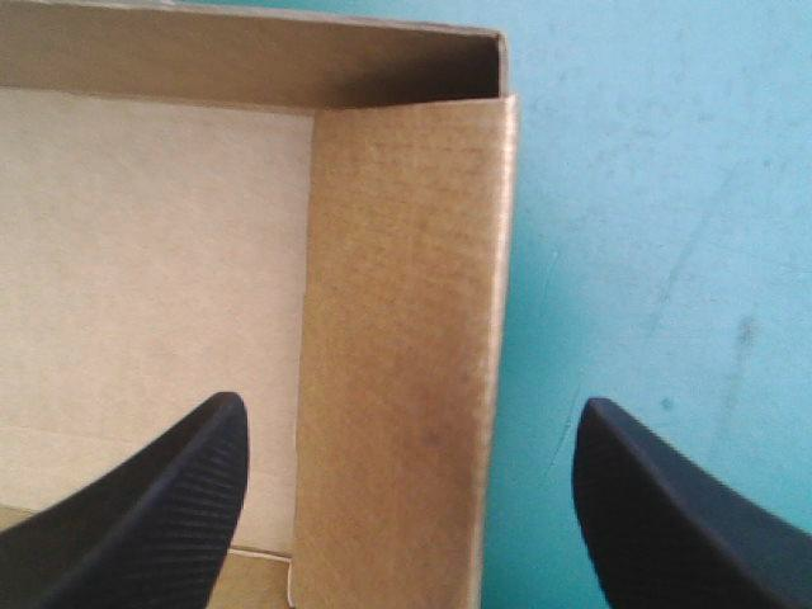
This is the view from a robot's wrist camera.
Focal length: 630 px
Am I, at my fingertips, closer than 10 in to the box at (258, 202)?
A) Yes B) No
A) Yes
